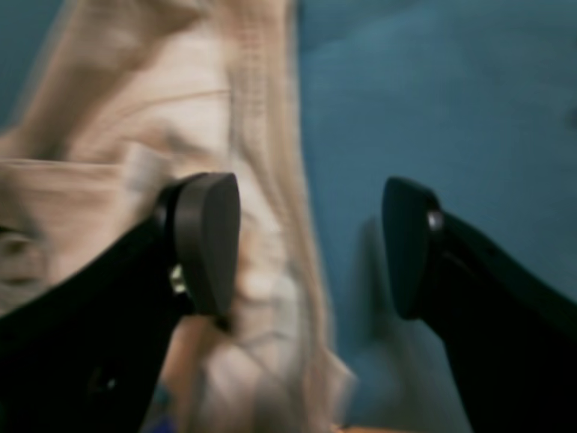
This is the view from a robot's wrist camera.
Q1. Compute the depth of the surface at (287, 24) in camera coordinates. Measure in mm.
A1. 141 millimetres

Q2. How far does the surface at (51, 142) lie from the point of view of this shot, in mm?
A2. 190 millimetres

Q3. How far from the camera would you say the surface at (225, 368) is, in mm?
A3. 155 millimetres

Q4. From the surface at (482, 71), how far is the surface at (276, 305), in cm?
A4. 13.1 centimetres

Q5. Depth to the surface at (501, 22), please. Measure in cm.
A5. 11.6 centimetres

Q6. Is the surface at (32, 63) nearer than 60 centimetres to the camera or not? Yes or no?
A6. Yes

